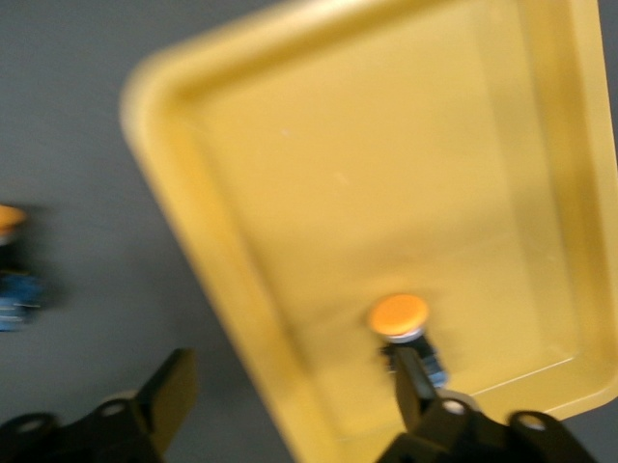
breadth of the yellow button at pixel x=400, y=313: 40 millimetres
the yellow plastic tray camera depth: 240 millimetres
